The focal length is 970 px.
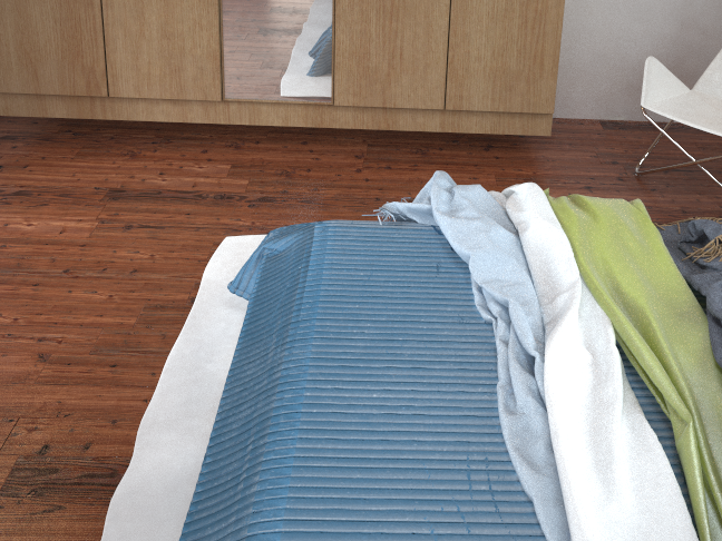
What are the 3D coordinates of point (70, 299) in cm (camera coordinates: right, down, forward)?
(-84, 8, 294)

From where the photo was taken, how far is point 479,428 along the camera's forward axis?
194cm

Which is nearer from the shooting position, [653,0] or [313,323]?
[313,323]

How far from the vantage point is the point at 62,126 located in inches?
165

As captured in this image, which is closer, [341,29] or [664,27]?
[341,29]

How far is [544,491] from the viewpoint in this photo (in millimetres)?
1741

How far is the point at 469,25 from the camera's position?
3637mm

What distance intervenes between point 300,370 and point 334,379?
8 cm

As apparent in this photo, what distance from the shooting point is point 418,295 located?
2380 millimetres

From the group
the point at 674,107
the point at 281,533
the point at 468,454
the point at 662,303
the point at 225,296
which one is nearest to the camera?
the point at 281,533

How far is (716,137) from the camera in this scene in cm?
424

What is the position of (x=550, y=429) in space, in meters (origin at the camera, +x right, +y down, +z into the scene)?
(0.35, 0.29, 1.81)

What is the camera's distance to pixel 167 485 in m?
2.21

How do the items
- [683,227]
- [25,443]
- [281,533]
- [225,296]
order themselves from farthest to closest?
[225,296] > [683,227] > [25,443] > [281,533]

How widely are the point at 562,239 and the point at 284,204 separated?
1355 mm

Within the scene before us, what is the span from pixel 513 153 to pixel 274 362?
2137 millimetres

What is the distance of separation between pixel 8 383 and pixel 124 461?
46 centimetres

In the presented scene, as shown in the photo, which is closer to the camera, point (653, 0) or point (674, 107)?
point (674, 107)

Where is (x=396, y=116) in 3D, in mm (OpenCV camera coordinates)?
(139, -618, 3864)

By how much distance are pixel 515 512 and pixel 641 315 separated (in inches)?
25.2

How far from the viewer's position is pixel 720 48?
4224 millimetres

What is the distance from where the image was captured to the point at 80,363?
2659 millimetres

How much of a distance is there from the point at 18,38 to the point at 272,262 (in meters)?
1.74
